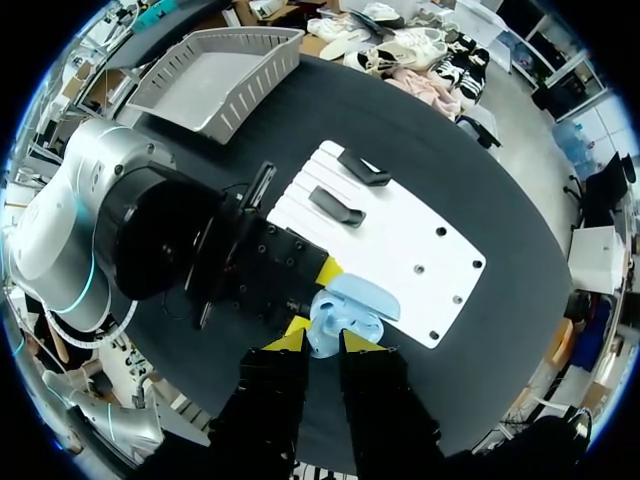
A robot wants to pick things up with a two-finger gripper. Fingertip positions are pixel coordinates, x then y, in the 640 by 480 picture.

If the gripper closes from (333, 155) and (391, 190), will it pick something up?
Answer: Yes

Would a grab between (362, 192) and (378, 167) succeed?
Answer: Yes

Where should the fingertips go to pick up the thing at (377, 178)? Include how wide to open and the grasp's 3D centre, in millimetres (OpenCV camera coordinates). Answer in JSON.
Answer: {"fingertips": [[352, 186], [371, 161]], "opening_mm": 43, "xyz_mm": [48, -99, 253]}

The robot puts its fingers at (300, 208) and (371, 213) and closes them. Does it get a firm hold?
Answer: No

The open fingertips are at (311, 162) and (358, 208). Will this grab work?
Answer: No

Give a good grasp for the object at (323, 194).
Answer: [[308, 193], [364, 226]]

